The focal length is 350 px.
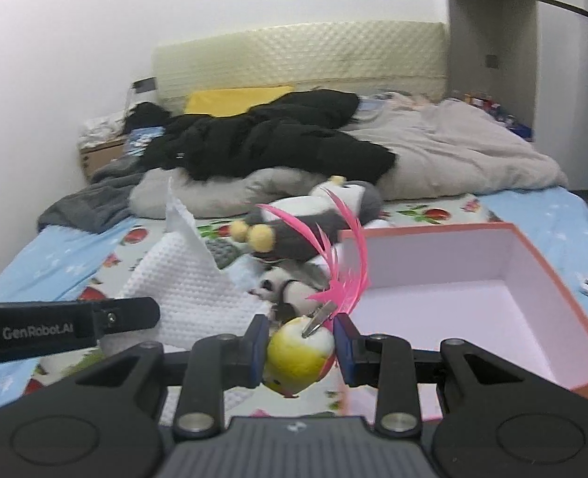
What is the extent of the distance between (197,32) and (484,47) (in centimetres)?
185.8

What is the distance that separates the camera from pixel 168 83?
6.399 feet

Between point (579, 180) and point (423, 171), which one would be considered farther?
point (579, 180)

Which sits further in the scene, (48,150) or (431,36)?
(431,36)

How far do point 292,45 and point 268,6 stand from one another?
0.313m

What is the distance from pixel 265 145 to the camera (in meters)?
0.887

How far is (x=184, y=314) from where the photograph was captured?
200 mm

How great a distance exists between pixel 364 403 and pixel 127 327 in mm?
332

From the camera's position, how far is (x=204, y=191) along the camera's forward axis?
3.020 feet

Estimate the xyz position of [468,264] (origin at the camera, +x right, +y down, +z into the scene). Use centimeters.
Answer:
(30.5, 4.5, 55.2)

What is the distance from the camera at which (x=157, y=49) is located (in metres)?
1.875

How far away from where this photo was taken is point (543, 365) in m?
0.381

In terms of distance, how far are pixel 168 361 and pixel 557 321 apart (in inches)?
19.39

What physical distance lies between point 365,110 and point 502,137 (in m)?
0.531

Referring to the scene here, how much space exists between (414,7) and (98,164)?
217.1 cm

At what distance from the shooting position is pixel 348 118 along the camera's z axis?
1.113 metres

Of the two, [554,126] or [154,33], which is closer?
[554,126]

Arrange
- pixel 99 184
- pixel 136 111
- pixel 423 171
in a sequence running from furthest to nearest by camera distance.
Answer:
pixel 136 111 > pixel 99 184 > pixel 423 171

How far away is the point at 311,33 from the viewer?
1802 millimetres

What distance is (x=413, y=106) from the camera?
50.64 inches

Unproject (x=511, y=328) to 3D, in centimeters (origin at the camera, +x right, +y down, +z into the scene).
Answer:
(34.2, 14.2, 45.8)

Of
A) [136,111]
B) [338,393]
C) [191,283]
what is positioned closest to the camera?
[191,283]

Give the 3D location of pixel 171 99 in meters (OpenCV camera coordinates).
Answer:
(-0.780, -0.885, 1.992)
